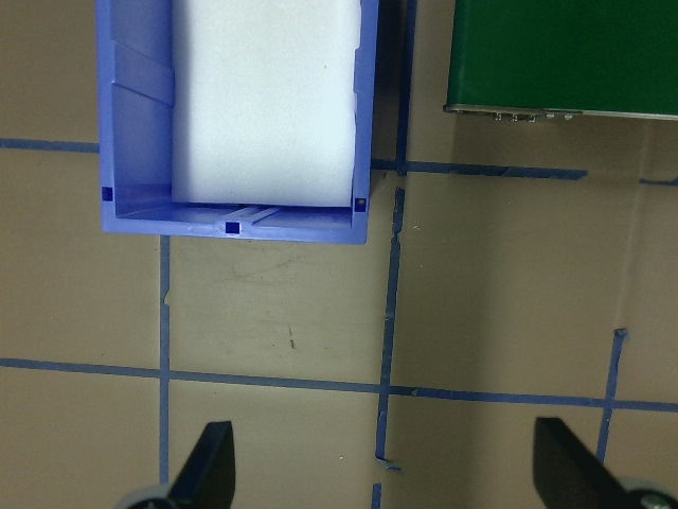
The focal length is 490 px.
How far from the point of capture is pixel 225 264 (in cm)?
50.9

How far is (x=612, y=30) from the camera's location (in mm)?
394

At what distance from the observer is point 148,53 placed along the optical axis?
0.403 metres

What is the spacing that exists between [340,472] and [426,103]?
0.401 metres

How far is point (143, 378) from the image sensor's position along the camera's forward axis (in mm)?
534

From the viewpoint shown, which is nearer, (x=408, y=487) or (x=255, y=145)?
(x=255, y=145)

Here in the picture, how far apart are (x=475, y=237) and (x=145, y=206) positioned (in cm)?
31.1

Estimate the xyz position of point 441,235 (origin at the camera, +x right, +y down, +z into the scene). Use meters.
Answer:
(0.099, -0.019, 0.495)

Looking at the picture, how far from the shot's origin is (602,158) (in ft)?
1.561

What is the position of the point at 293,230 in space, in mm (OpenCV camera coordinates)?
(-36, -18, 362)

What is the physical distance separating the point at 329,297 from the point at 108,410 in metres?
0.279

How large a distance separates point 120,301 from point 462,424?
1.273ft

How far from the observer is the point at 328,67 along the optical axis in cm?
44.2

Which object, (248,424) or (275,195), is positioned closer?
(275,195)

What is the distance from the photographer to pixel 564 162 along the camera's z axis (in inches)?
18.82

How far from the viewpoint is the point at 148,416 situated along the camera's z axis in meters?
0.541

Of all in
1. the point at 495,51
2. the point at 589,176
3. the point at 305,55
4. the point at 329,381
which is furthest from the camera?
the point at 329,381

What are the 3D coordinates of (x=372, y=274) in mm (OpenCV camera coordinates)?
(30, 20, 504)

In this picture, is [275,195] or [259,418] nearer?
[275,195]

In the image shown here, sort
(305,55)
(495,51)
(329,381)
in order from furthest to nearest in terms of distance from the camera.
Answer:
(329,381)
(305,55)
(495,51)

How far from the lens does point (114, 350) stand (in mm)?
530

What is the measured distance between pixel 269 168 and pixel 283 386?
234 mm

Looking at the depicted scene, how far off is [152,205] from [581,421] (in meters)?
0.482
